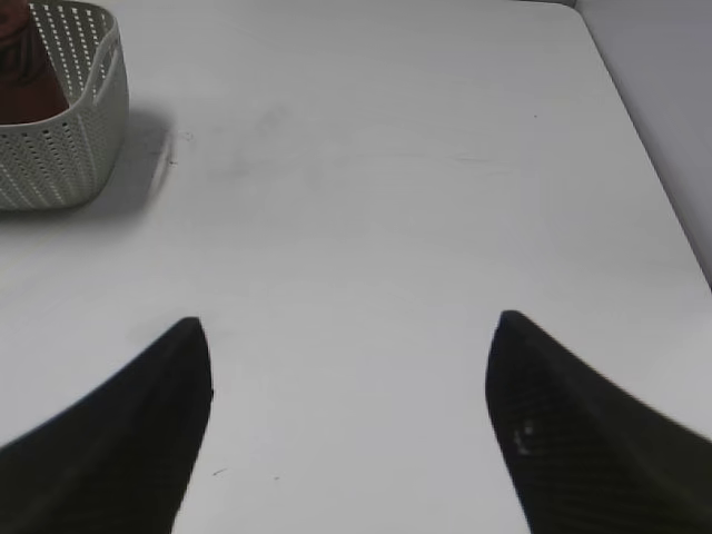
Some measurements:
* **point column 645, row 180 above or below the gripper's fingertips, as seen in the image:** above
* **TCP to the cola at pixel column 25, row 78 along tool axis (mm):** 260
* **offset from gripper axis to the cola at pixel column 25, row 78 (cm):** 19.9 to the left, 2.7 up
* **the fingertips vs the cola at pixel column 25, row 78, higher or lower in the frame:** lower
